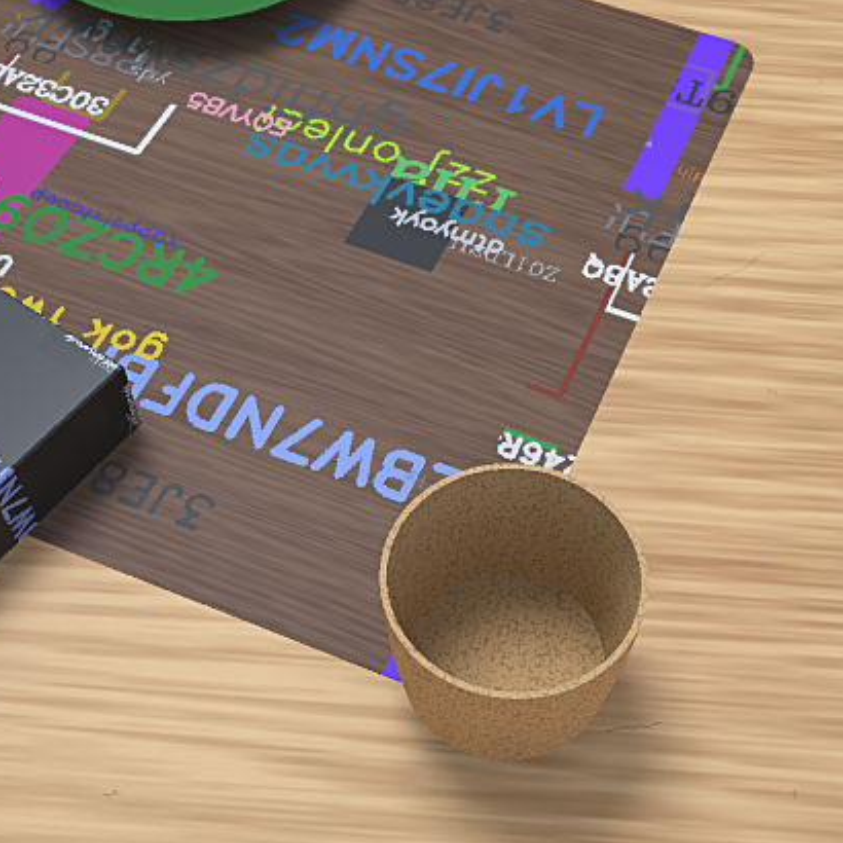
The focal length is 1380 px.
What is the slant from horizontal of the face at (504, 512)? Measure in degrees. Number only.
85
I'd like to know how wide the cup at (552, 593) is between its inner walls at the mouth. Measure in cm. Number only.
6.3
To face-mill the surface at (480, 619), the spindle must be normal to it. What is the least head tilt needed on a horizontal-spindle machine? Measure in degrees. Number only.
90
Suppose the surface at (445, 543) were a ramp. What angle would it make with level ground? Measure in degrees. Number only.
84
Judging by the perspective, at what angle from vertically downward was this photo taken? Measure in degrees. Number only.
36
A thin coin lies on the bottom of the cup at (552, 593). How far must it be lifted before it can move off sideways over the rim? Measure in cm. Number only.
4.8
